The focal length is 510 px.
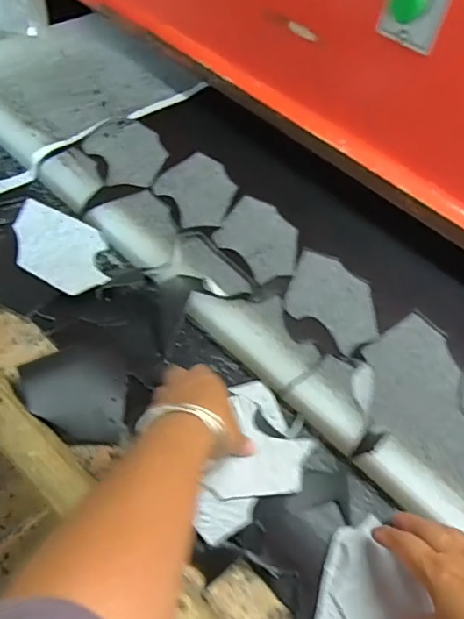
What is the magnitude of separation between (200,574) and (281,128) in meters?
0.526

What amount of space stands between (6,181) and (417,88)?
51.8cm

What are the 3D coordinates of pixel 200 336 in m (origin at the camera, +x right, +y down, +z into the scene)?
(-0.035, 0.031, 0.562)

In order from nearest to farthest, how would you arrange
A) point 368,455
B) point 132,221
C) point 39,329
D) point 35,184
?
point 368,455
point 39,329
point 132,221
point 35,184

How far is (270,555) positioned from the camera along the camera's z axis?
0.419 meters

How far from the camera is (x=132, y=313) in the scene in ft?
1.858

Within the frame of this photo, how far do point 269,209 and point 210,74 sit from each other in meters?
0.221

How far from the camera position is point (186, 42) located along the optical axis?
72.0 centimetres

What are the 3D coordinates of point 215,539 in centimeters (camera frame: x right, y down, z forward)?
(-1.4, 18.8, 40.1)

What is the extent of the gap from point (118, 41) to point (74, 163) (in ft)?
0.928

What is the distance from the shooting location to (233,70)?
0.691 m

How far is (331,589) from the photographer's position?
401mm

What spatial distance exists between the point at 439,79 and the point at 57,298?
17.95 inches

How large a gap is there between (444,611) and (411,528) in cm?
7.6

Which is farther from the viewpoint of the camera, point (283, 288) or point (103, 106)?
point (103, 106)

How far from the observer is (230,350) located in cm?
54.1

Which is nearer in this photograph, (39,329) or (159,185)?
(39,329)

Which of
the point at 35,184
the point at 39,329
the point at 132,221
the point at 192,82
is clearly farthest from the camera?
the point at 192,82

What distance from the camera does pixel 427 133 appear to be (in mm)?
553

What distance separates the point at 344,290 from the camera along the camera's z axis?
0.578 m

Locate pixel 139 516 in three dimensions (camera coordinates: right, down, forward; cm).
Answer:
(-5.0, 11.2, 26.6)

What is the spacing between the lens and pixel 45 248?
58.8 centimetres

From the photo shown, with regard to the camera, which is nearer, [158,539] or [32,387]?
[158,539]
